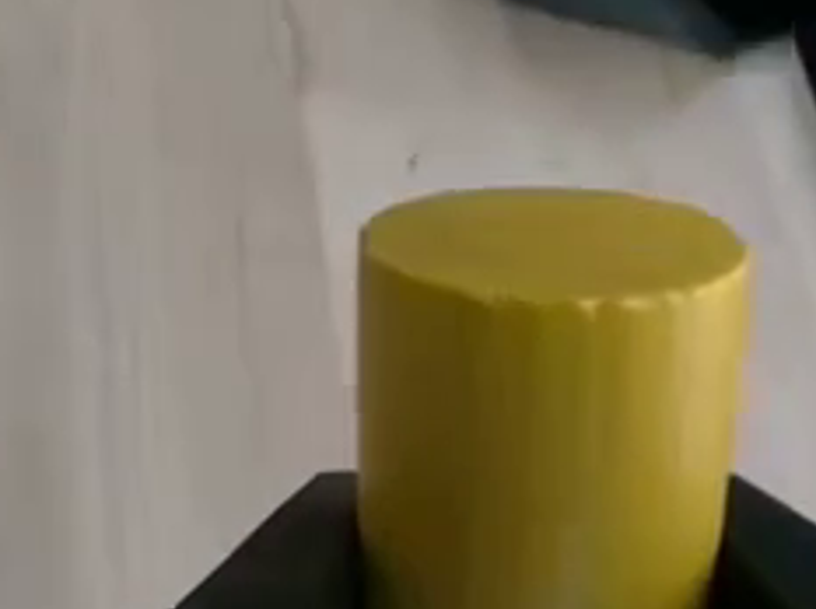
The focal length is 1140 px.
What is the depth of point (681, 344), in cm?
7.9
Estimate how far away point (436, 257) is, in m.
0.08
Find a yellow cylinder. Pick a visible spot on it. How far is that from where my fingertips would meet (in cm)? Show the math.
Where the fingertips would meet: pixel (518, 516), depth ≈ 10.9 cm
Yellow cylinder: pixel (551, 295), depth ≈ 7.6 cm
Forward = object depth - fingertip depth = 7.6 - 10.9 = -3.3 cm
Right of the fingertips ≈ -0.1 cm
Down from the fingertips ≈ -2.0 cm
Straight-line distance = √(forward² + right² + down²) = √((-3.3)² + (-0.1)² + (-2.0)²) = 3.9 cm
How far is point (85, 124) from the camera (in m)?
0.27
